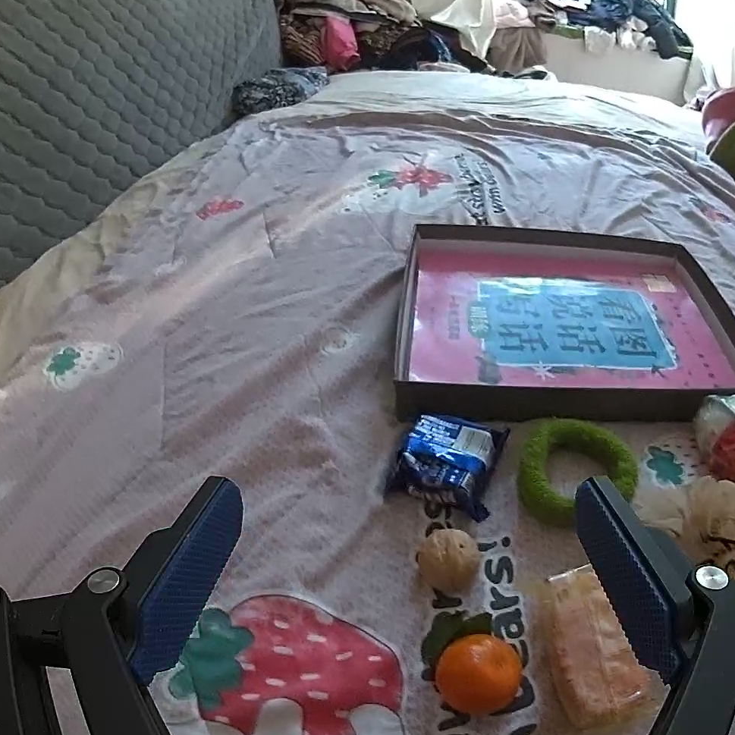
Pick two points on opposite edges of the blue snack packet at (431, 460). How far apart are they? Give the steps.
True size ≈ 5.6 cm
Opposite edges: (397, 452), (490, 475)
Apparent size = √((490 - 397)² + (475 - 452)²) = 96 px
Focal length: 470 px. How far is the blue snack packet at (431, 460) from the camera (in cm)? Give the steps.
Distance = focal length × true size / apparent size = 470 × 5.6 / 96 = 27.4 cm
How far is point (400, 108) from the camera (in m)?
1.01
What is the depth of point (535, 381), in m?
0.35
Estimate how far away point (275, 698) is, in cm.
17.1
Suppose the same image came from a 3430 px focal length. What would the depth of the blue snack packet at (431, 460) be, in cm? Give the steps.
Distance = focal length × true size / apparent size = 3430 × 5.6 / 96 = 200.1 cm
